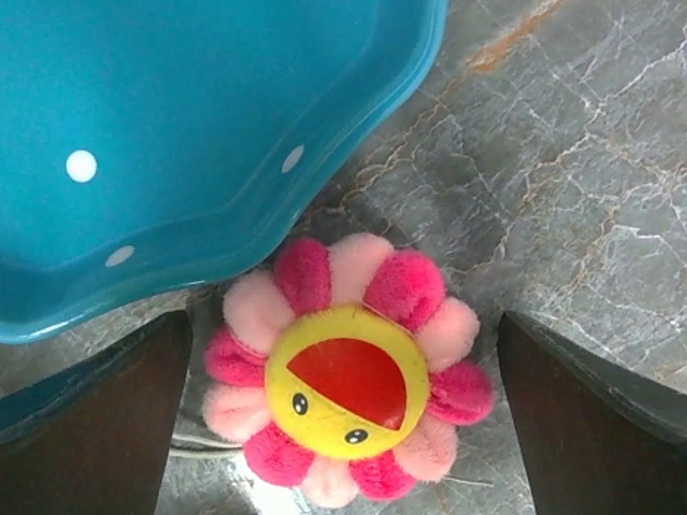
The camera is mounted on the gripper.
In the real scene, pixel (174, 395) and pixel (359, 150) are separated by 8 centimetres, point to point.
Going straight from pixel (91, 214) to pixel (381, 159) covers 7 centimetres.
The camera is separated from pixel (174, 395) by 14 centimetres.
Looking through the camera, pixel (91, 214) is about 13 centimetres away.
